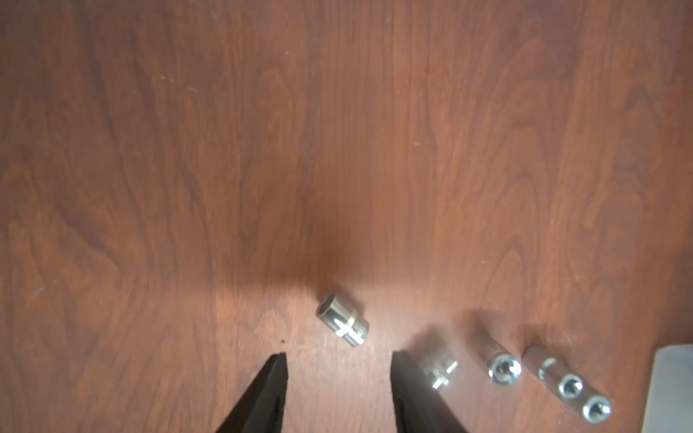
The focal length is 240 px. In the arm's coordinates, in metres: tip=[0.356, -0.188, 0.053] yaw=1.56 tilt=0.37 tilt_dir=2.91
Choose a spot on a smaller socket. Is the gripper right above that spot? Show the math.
Smaller socket: pixel (489, 354)
Spot straight below the gripper: (337, 325)
Offset right in the picture ≈ 0.081 m
Offset up in the picture ≈ -0.019 m
Picture right, in the arm's axes = (cos(yaw), sin(yaw)) = (cos(1.56), sin(1.56)) = (0.011, 1.000)
Picture up, in the arm's axes = (-sin(yaw), cos(yaw)) = (-1.000, 0.011)
Move = offset right × picture right + offset up × picture up = 0.081 × (0.011, 1.000) + (-0.019) × (-1.000, 0.011) = (0.020, 0.081) m
Goal = tip + move = (0.356, -0.188) + (0.020, 0.081) = (0.376, -0.107) m
Length of the move = √(0.020² + 0.081²) = 0.083 m
Lined up (within 0.02 m)? 0.083 ≥ 0.02, so no
